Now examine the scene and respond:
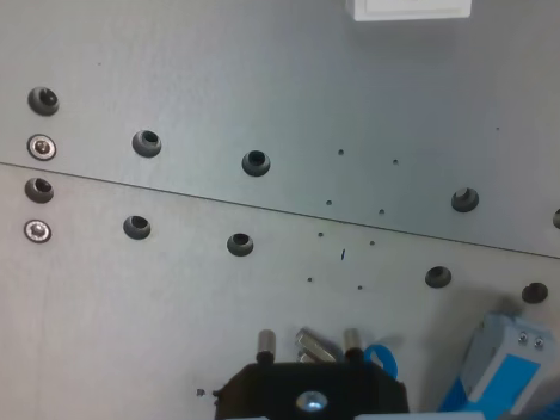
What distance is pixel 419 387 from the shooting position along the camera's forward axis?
0.545 m

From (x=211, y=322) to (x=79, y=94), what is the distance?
18.3cm

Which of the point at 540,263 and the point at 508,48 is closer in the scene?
the point at 508,48

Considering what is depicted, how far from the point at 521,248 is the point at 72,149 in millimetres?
305

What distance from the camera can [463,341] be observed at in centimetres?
52.6

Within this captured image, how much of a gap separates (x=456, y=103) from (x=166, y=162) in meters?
0.187

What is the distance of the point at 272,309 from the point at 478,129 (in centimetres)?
18.9

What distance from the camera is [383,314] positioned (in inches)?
20.35

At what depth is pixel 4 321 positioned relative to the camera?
525 mm

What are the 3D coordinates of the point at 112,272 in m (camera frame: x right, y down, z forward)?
(-0.116, 0.044, 0.506)

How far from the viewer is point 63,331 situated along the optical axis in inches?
20.78

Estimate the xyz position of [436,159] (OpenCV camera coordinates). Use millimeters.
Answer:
(101, -33, 464)

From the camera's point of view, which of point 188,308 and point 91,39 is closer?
point 91,39

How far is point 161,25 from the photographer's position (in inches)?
17.06

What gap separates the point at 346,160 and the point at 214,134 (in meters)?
0.086

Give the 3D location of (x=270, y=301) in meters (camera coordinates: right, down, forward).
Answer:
(-0.007, 0.065, 0.514)

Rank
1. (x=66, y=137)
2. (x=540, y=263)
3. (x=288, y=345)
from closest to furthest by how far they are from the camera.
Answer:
(x=66, y=137), (x=540, y=263), (x=288, y=345)

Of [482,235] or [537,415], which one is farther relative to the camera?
[537,415]

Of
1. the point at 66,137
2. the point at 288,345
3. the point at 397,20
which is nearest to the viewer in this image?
the point at 397,20

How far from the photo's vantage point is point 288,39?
434 millimetres

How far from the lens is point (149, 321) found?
0.523m

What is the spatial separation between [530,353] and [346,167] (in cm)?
17.7

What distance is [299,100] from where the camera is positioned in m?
0.450
